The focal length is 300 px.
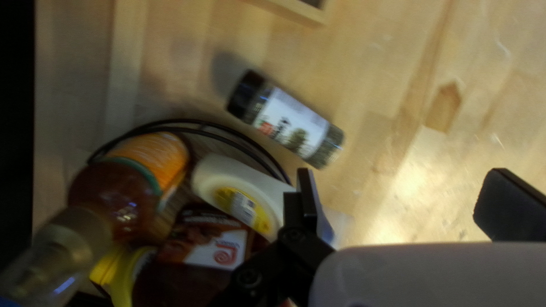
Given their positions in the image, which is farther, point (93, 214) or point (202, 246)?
point (202, 246)

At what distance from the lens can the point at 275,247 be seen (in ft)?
0.345

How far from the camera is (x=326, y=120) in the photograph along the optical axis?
0.276 metres

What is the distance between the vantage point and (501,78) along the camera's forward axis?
11.22 inches

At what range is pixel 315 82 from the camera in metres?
0.291

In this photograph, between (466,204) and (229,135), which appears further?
(466,204)

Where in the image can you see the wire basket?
[188, 123]

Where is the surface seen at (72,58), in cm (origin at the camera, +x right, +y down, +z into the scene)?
(-19.4, -9.8, 29.0)

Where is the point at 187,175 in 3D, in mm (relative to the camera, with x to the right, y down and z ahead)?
(-84, 16, 298)

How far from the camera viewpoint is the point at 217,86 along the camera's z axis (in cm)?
29.5

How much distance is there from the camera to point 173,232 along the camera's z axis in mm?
269

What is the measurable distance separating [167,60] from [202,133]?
8.9cm

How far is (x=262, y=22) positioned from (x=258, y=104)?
0.081 meters

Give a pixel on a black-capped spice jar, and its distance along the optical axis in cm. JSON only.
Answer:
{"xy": [289, 125], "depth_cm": 26.0}

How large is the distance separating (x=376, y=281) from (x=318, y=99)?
0.799ft

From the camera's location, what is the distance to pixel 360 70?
11.27 inches

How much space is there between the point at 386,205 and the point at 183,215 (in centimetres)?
22.1

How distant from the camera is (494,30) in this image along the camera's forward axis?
271mm

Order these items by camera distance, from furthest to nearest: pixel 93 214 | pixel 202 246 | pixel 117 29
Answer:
1. pixel 117 29
2. pixel 202 246
3. pixel 93 214
